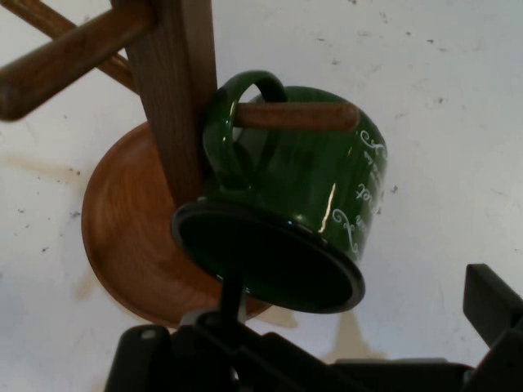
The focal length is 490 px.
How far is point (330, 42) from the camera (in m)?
0.393
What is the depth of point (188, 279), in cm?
30.3
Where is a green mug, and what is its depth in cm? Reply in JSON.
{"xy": [280, 218], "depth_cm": 18.7}
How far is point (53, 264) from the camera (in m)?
0.317
